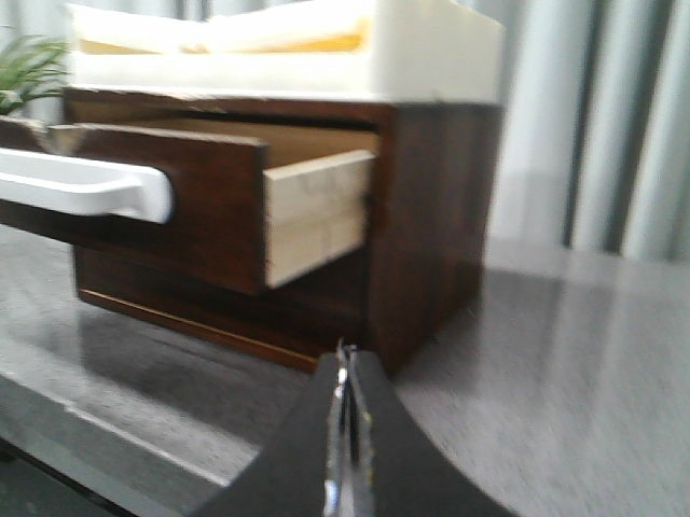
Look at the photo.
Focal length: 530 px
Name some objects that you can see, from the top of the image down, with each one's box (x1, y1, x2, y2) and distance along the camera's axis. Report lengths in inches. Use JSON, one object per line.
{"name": "white curtain", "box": [0, 0, 690, 261], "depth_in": 29.9}
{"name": "dark wooden drawer cabinet", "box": [0, 88, 500, 369], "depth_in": 11.2}

